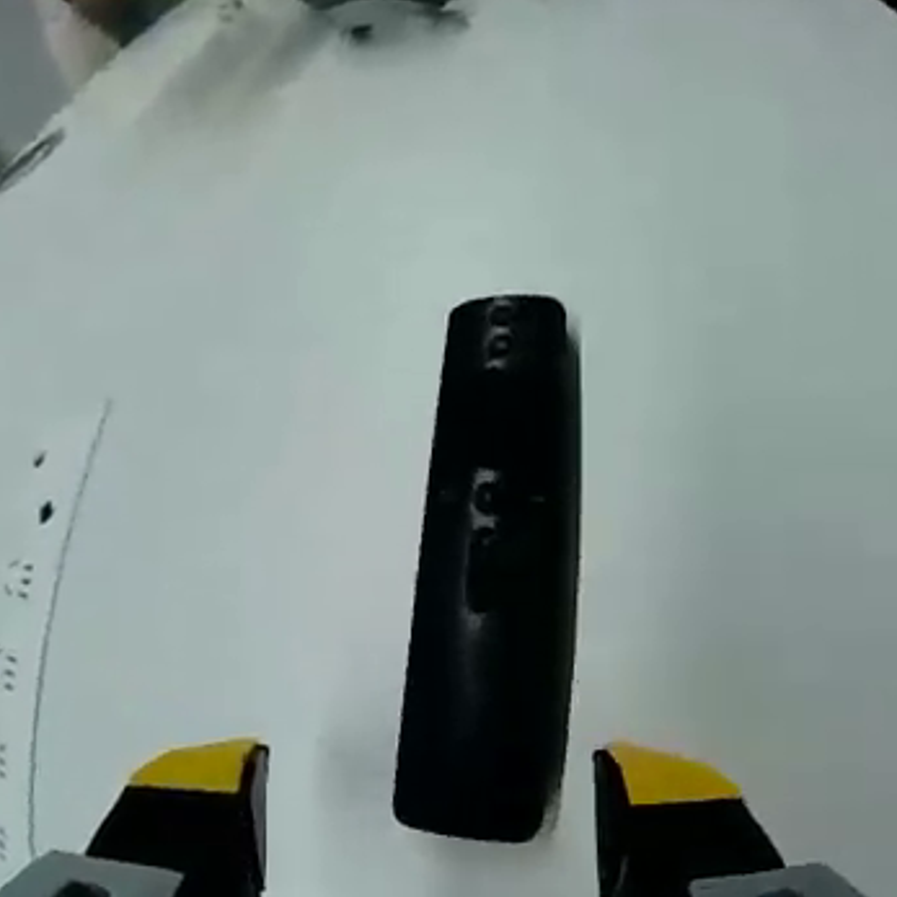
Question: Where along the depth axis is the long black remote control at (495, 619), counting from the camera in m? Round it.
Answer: 0.13 m.

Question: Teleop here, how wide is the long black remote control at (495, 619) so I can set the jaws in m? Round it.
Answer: 0.04 m.

